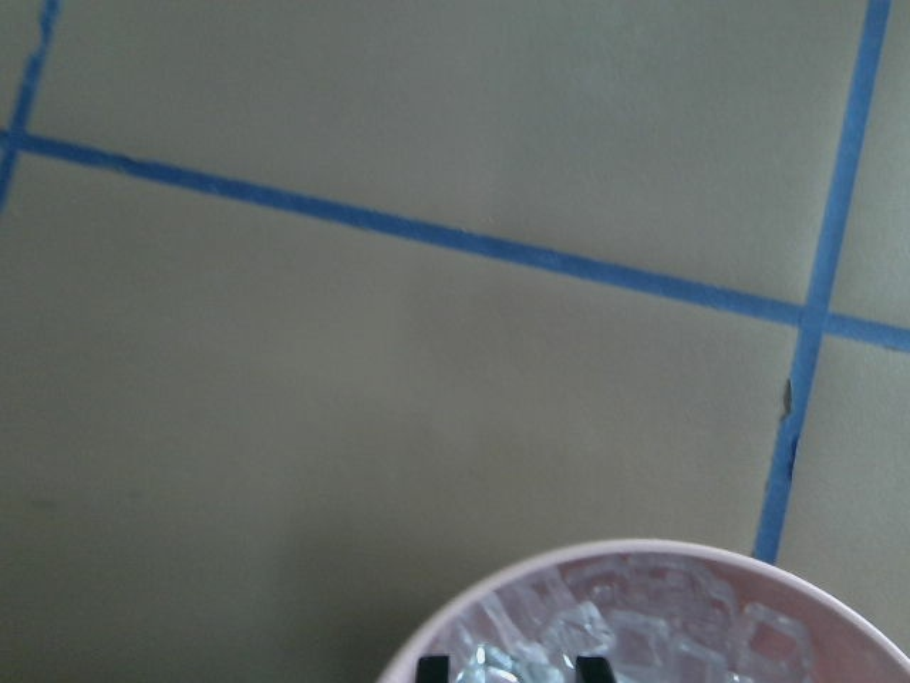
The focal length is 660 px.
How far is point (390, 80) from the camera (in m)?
0.325
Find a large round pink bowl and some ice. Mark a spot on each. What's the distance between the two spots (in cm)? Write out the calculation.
Large round pink bowl: pixel (855, 653), depth: about 21.4 cm
Ice: pixel (769, 643), depth: about 24.2 cm
Gap in the image plane: about 1.8 cm
Depth gap = 24.2 - 21.4 = 2.8 cm
Total distance = sqrt(gap in the image plane^2 + depth gap^2) = sqrt(1.8^2 + 2.8^2) = 3.3 cm
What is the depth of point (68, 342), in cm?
33.0
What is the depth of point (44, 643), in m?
0.318
